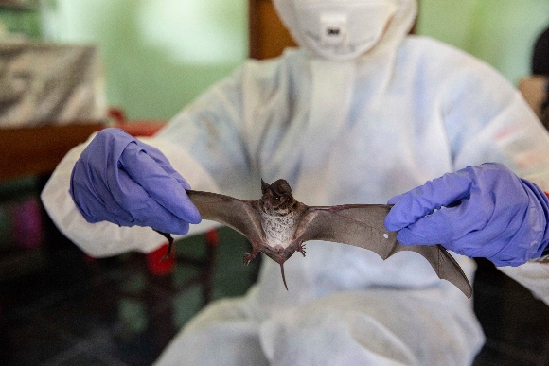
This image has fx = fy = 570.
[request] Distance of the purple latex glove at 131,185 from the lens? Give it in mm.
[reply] Approximately 520 mm.
